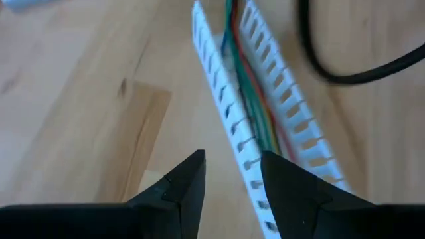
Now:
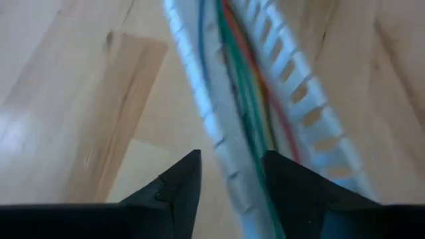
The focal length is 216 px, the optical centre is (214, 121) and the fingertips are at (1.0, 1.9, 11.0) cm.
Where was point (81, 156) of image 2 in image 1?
[103, 185]
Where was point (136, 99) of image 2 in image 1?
[148, 137]
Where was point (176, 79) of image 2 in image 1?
[180, 121]
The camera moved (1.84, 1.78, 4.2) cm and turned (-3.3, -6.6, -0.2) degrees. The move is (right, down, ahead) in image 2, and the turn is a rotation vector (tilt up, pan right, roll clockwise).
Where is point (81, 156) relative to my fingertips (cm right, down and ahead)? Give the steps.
Same point in image 1: (103, 185)
Lens distortion: small
Corrected for the turn = (103, 185) rotated by (3.3, 6.6, 0.2) degrees = (134, 169)
Parallax in x = 134 - 81 = 53 px
Pixels from centre = 134 - 214 = -80 px
Depth = (focal length · move right - pixels from centre · move ahead) / parallax = (216 · 1.84 - (-80) · 4.2) / 53 = (397.44 - (-336)) / 53 = 733.44 / 53 = 13.8 cm
Right of the camera = (x - centre x) · depth / focal length = (81 - 214) · 13.8 / 216 = -8.5 cm
Down from the camera = (y - centre y) · depth / focal length = (156 - 121) · 13.8 / 216 = 2.2 cm
From the fingertips = (right, down, depth) - fingertips = (-8.5, 2.2, 13.8) - (1.0, 1.9, 11.0) = (-9.5, 0.3, 2.8) cm
If I closed now, would that point be between the fingertips? no
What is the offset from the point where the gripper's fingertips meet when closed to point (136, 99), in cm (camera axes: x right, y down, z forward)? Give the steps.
Same point in image 1: (148, 137)
Lens distortion: small
Corrected for the turn = (148, 137) rotated by (3.3, 6.6, 0.2) degrees = (174, 124)
Parallax in x = 174 - 136 = 38 px
Pixels from centre = 174 - 214 = -40 px
Depth = (focal length · move right - pixels from centre · move ahead) / parallax = (216 · 1.84 - (-40) · 4.2) / 38 = (397.44 - (-168)) / 38 = 565.44 / 38 = 14.9 cm
Right of the camera = (x - centre x) · depth / focal length = (136 - 214) · 14.9 / 216 = -5.4 cm
Down from the camera = (y - centre y) · depth / focal length = (99 - 121) · 14.9 / 216 = -1.5 cm
From the fingertips = (right, down, depth) - fingertips = (-5.4, -1.5, 14.9) - (1.0, 1.9, 11.0) = (-6.4, -3.4, 3.9) cm
If I closed now, would that point be between the fingertips? no
